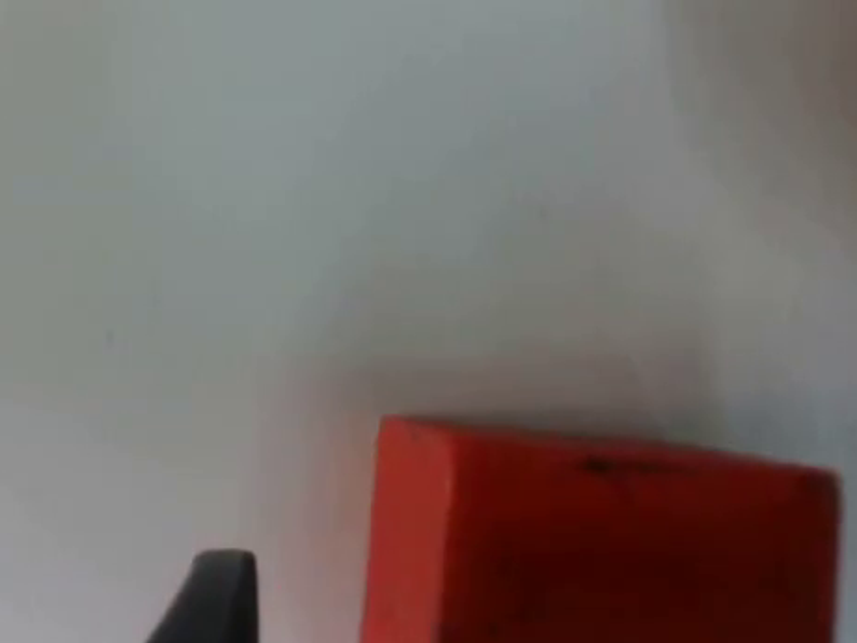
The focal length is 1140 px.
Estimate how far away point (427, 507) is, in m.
0.15
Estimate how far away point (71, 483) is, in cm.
17.9
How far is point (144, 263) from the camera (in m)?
0.18
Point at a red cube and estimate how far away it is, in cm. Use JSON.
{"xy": [598, 584], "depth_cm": 13.7}
